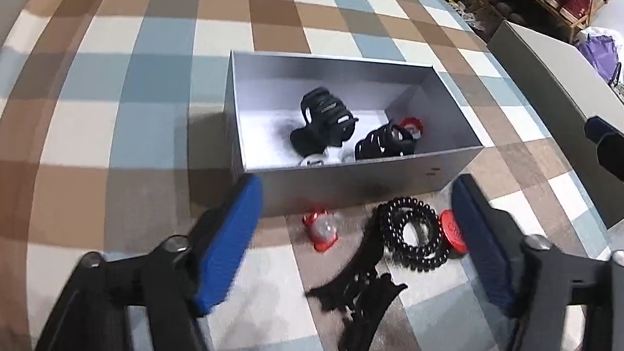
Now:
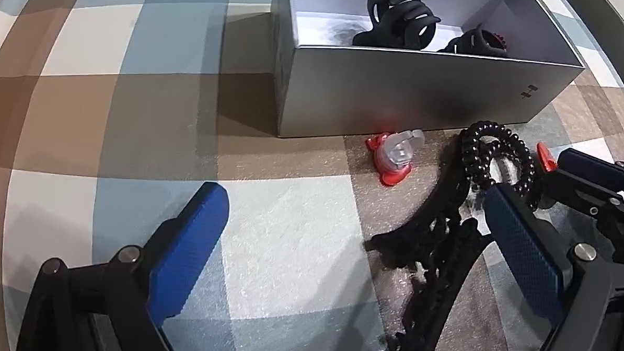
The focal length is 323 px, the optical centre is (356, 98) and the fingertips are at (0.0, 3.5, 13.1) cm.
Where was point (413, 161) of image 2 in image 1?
[339, 232]
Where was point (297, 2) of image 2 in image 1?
[243, 111]
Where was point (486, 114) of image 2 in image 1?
[402, 190]
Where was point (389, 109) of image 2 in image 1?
[320, 197]
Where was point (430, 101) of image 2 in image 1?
[352, 189]
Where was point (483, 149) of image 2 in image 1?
[397, 219]
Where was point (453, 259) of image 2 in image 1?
[373, 303]
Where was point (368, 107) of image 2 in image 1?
[304, 196]
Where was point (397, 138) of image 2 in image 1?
[325, 217]
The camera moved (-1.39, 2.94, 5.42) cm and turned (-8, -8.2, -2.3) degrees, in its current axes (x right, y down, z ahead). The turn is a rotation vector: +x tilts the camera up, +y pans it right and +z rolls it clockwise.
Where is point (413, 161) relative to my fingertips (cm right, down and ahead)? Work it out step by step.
Match in image 1: (339, 232)
Lens distortion: too large to triangulate
Depth ≈ 16.9 cm
Right of the camera = (x - centre x) × depth / focal length = (413 - 356) × 16.9 / 323 = 3.0 cm
Down from the camera = (y - centre y) × depth / focal length = (161 - 98) × 16.9 / 323 = 3.3 cm
From the fingertips = (right, down, depth) - fingertips = (3.0, 3.3, 16.9) - (0.0, 3.5, 13.1) = (3.0, -0.2, 3.8) cm
Between the fingers? no
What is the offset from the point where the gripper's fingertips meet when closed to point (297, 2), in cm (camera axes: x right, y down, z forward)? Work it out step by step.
Match in image 1: (243, 111)
Lens distortion: too large to triangulate
Depth ≈ 20.2 cm
Right of the camera ≈ -3.9 cm
Down from the camera ≈ -6.3 cm
From the fingertips = (right, down, depth) - fingertips = (-3.9, -6.3, 20.2) - (0.0, 3.5, 13.1) = (-3.9, -9.8, 7.1) cm
Between the fingers? no
